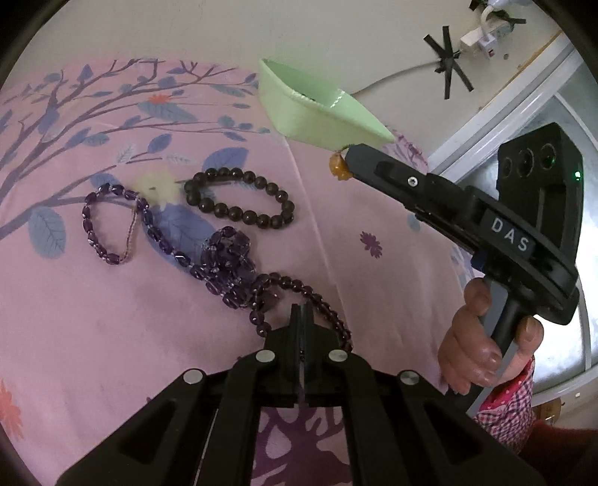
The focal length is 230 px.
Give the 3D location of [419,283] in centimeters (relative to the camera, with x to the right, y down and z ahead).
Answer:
(12.2, 2.9, 21.1)

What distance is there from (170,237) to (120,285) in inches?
1.53

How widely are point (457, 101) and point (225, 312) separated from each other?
0.66m

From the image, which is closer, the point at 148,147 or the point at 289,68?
the point at 148,147

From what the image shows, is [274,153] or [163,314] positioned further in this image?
[274,153]

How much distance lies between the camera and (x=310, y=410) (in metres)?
0.10

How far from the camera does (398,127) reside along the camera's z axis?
45.0 centimetres

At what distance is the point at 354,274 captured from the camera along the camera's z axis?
0.17 m

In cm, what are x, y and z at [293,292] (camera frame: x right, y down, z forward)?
(-0.4, 2.3, 13.5)

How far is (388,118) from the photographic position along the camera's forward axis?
421 mm

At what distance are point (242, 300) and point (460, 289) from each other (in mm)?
301

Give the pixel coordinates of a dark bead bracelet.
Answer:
(239, 198)

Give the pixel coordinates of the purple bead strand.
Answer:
(318,299)

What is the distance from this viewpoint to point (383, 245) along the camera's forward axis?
0.21 metres

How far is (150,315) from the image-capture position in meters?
0.09

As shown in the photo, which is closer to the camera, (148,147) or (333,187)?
(148,147)

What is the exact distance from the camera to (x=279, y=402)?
6.4 cm

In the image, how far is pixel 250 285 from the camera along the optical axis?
0.389 feet

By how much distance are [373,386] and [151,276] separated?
108mm

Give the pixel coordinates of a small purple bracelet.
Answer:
(108,224)

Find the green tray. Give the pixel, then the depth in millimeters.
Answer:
(318, 112), 189 millimeters
